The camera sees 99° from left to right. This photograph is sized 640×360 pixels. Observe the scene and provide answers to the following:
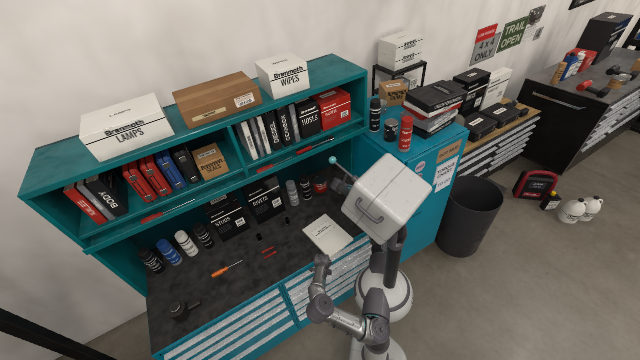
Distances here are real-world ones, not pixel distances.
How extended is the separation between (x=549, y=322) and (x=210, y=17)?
3.241 metres

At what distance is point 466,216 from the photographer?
223.4 centimetres

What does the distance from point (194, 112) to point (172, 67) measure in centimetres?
61.6

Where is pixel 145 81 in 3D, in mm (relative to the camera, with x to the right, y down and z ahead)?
(-991, -559, 1551)

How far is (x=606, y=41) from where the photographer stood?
2829 millimetres

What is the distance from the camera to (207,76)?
5.580 ft

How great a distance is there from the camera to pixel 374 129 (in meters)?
1.747

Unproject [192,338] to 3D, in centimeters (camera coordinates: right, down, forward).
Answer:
(-67.8, 84.3, 145.3)

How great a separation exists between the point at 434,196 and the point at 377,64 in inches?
46.86

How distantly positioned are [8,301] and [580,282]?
14.428 ft

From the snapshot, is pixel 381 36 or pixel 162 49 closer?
pixel 162 49

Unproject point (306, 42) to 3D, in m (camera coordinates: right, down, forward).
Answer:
(-0.094, -0.956, 1.900)

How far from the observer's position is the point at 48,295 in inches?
78.07

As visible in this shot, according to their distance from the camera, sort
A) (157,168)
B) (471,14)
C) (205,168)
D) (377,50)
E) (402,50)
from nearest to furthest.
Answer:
(157,168) < (205,168) < (402,50) < (377,50) < (471,14)

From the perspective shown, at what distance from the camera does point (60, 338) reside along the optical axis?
1.206 meters

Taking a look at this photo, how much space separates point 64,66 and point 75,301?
181.2cm

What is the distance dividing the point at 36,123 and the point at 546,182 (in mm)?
4071

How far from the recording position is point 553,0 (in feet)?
10.095

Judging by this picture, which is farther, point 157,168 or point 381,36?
point 381,36

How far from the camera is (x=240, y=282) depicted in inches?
63.09

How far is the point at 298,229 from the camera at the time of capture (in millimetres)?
1837

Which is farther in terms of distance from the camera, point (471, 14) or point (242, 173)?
point (471, 14)

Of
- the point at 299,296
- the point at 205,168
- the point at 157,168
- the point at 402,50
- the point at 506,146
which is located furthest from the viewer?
the point at 506,146
